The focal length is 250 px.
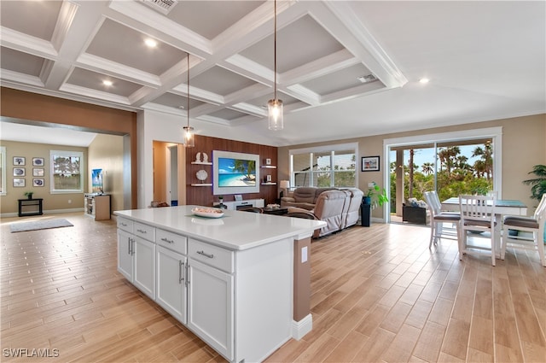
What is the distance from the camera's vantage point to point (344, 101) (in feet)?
17.4

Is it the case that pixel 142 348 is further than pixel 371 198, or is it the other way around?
pixel 371 198

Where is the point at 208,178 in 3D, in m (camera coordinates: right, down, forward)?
(-1.82, -0.07, 6.93)

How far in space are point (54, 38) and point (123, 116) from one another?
277cm

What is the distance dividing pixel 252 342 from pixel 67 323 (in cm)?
172

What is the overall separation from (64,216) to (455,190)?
11.8 m

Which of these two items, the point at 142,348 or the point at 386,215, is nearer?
the point at 142,348

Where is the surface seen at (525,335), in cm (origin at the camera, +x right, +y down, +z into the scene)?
(197, 120, 191)

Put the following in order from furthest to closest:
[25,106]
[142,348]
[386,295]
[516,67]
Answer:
[25,106], [516,67], [386,295], [142,348]

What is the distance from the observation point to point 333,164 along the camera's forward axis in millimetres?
8016

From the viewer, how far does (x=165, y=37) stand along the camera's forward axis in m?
2.72

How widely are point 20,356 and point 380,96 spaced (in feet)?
19.1

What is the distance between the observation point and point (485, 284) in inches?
111

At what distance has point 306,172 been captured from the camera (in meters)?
8.68

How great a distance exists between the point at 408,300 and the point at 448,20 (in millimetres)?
2894

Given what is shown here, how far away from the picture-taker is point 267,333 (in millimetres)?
1709

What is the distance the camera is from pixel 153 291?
2262mm

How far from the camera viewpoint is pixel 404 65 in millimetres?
3584

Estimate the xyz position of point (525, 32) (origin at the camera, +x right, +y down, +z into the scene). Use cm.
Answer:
(276, -163, 269)

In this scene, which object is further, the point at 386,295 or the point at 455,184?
the point at 455,184

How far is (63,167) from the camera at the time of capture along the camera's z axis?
31.0ft

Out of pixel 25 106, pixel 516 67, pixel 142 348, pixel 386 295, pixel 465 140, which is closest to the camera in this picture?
pixel 142 348

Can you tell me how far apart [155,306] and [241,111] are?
4.45 meters
